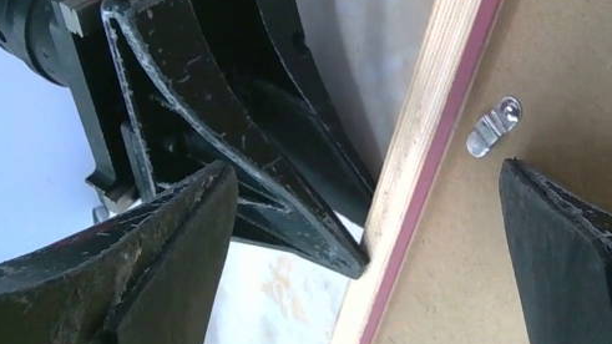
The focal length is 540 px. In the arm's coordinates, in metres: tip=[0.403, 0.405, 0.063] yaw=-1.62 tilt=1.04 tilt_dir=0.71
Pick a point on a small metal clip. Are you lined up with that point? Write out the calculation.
Small metal clip: pixel (497, 122)
Spot straight below the gripper: (433, 152)
Error right in the image ≈ 0.017 m
Error up in the image ≈ 0.012 m
Image right, in the arm's axes = (cos(yaw), sin(yaw)) = (cos(-1.62), sin(-1.62)) = (-0.049, -0.999)
Image up, in the arm's axes = (-sin(yaw), cos(yaw)) = (0.999, -0.049)
Move = error right * image right + error up * image up = 0.017 * (-0.049, -0.999) + 0.012 * (0.999, -0.049) = (0.011, -0.018) m
Target = tip + move = (0.403, 0.405) + (0.011, -0.018) = (0.414, 0.387) m
Length of the move = sqrt(0.011^2 + (-0.018)^2) = 0.021 m
Lined up (within 0.02 m)? 0.021 >= 0.02, so no
